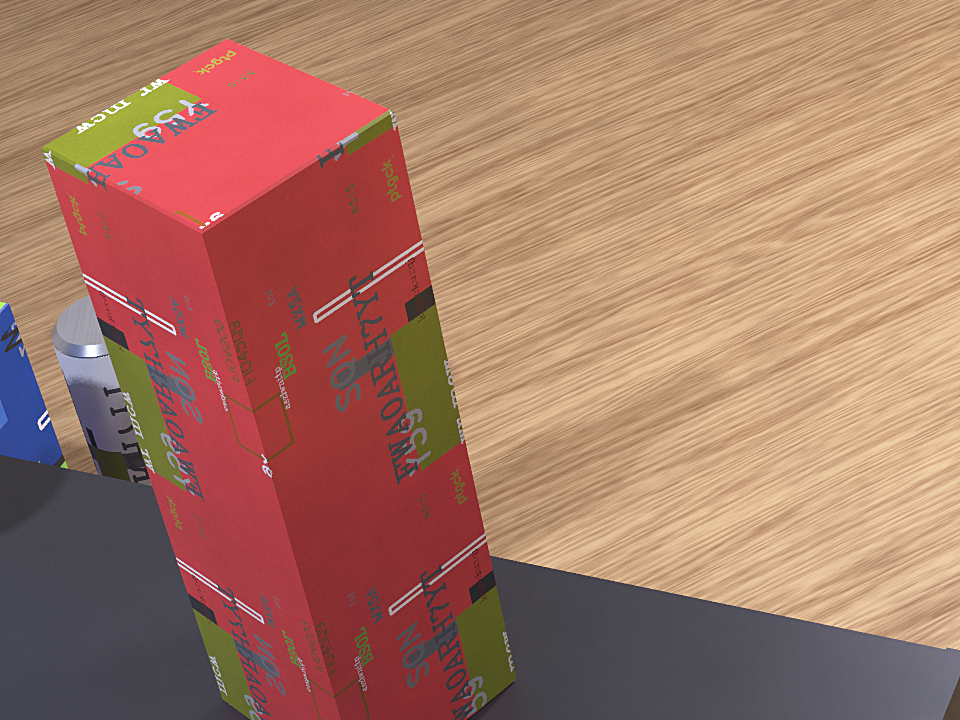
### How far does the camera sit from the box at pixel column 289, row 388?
24.8 inches.

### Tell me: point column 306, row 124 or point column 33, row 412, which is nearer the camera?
Point column 306, row 124.

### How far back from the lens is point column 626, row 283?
51.7 inches.

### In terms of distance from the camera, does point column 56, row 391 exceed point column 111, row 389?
Yes.

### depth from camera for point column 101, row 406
44.7 inches.

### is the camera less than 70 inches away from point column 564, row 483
Yes.

